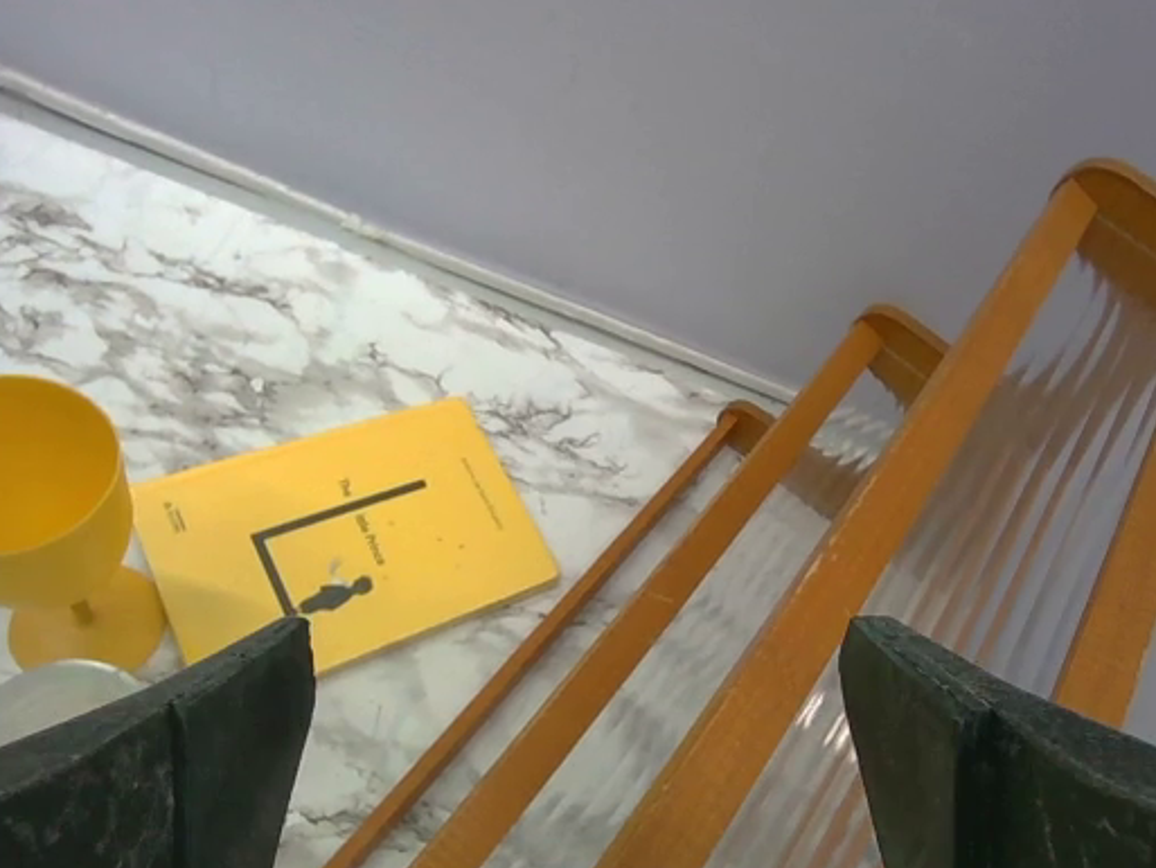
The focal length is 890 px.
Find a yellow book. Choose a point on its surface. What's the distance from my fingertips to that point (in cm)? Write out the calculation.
Where the fingertips would meet: pixel (578, 631), depth ≈ 14.9 cm
Yellow book: pixel (381, 528), depth ≈ 53.7 cm
Forward = object depth − fingertip depth = 53.7 − 14.9 = 38.8 cm
Right of the fingertips ≈ -13.7 cm
Down from the fingertips ≈ -1.5 cm
Straight-line distance = √(forward² + right² + down²) = √(38.8² + (-13.7)² + (-1.5)²) = 41.2 cm
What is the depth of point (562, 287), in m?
0.696
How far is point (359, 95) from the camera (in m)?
0.607
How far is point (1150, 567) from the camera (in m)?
0.306
